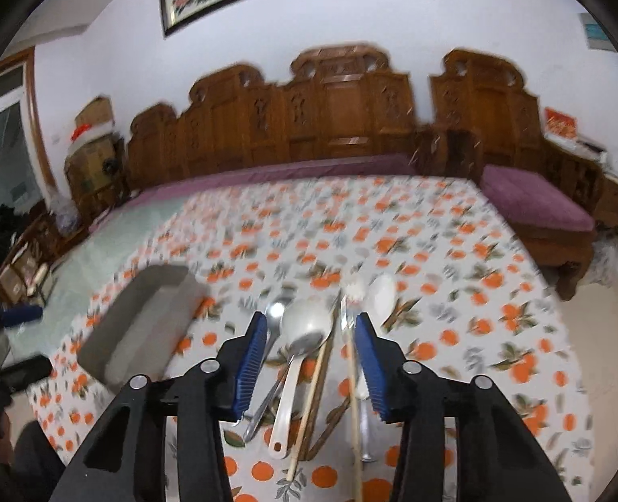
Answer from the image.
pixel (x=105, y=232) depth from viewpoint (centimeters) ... 71
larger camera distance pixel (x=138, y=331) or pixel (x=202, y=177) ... pixel (x=202, y=177)
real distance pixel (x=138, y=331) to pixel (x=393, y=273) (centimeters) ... 38
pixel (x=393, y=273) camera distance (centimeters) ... 32
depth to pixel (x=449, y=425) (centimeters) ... 15
